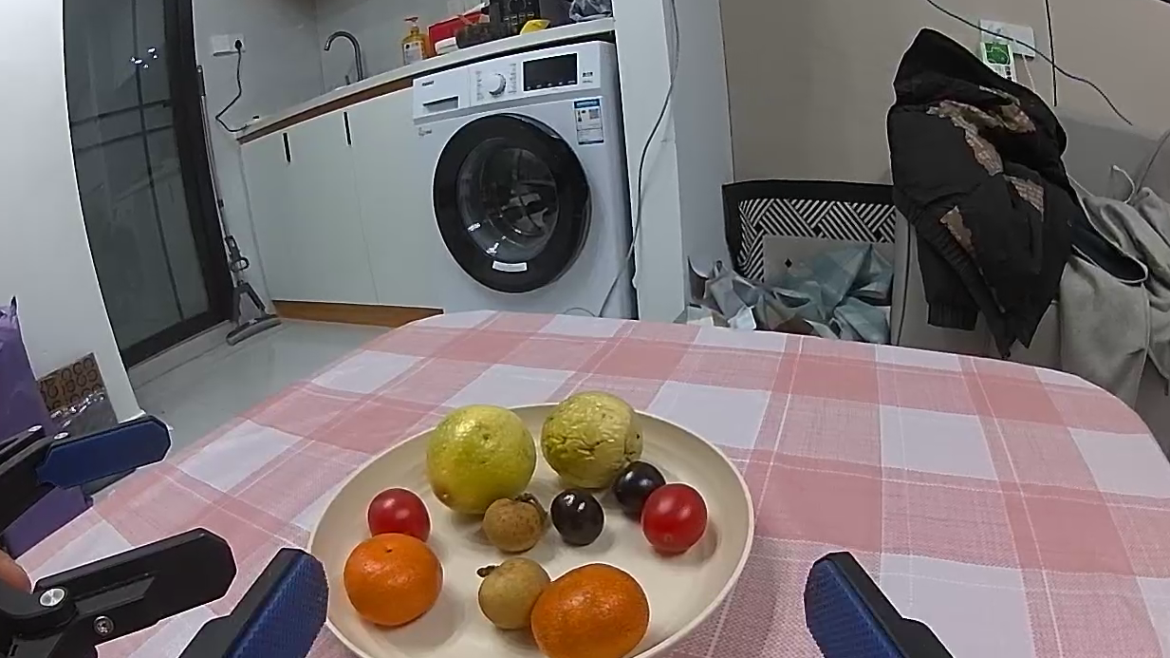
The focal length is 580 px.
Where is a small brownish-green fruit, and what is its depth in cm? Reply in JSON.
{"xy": [510, 587], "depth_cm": 20.7}
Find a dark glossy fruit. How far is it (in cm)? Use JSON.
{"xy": [578, 518], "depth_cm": 25.2}
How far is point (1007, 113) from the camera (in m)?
0.761
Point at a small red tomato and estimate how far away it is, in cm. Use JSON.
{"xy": [673, 522], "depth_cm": 23.7}
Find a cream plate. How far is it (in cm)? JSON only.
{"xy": [446, 651], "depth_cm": 20.8}
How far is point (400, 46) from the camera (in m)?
2.043
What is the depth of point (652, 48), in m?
1.138
